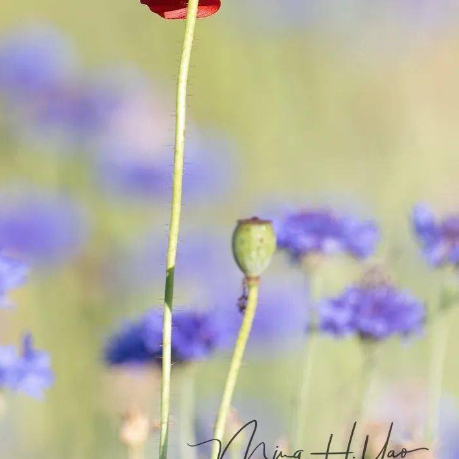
**Edge to edge, how wide is the green poppy seed pod at (254, 245)? Reply in plain English.**
Something like 0.01 metres.

**Need depth of the green poppy seed pod at (254, 245) from the camera. Reply in plain English.**
Roughly 0.50 metres.

